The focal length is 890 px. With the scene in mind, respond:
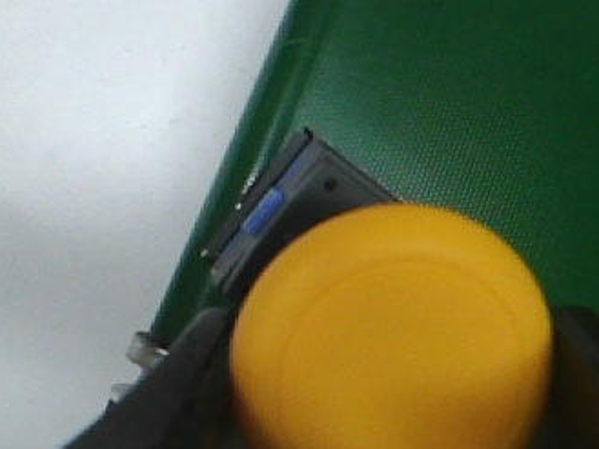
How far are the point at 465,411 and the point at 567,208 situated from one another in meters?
0.099

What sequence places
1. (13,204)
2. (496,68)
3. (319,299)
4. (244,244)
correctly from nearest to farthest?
(319,299) → (244,244) → (496,68) → (13,204)

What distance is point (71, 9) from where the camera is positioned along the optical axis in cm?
24.3

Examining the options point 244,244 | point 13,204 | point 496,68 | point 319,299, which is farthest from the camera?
point 13,204

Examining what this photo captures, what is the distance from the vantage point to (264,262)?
14.5cm

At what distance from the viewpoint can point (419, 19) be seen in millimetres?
187

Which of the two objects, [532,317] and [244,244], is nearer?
[532,317]

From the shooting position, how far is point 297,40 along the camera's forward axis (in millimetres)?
185

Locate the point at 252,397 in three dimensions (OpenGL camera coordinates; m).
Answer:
(-0.005, -0.020, -0.106)

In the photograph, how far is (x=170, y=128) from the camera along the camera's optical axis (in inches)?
9.72

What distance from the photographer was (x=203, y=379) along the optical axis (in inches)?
4.04

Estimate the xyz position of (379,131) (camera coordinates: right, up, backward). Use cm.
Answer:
(1.7, 1.9, -18.6)

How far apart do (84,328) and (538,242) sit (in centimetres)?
12.2

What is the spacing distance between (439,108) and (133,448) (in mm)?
120

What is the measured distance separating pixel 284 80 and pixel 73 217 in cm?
8.6

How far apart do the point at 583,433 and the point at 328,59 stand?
4.12 inches

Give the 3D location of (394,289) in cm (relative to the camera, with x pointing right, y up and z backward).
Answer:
(1.1, -0.8, -10.5)

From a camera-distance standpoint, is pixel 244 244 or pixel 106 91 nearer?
pixel 244 244

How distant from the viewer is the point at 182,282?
0.601 feet

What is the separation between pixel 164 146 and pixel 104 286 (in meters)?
0.040

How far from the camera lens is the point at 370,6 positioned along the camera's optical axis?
185mm

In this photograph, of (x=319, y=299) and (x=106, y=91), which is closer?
(x=319, y=299)

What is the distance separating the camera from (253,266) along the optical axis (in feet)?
0.474
